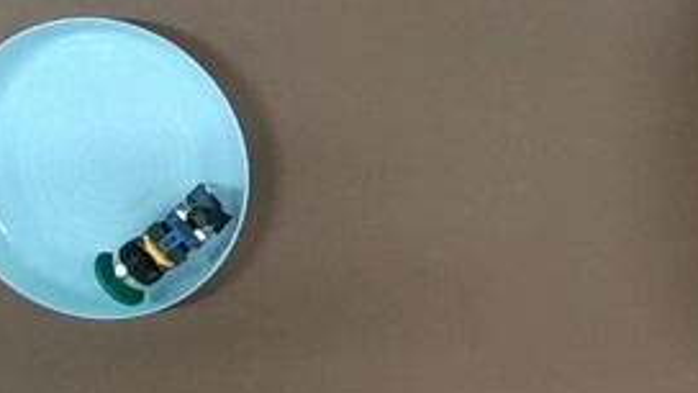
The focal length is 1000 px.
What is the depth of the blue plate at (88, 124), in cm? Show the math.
Physical size: about 18.2 cm
Edges: (96, 19), (96, 317)
Size in the image = 317 - 19 = 298 px
Depth = focal length * physical size / size in the image = 1000 * 18.2 / 298 = 61.1 cm
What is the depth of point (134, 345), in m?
0.630
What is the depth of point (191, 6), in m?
0.594
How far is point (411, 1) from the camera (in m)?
0.590
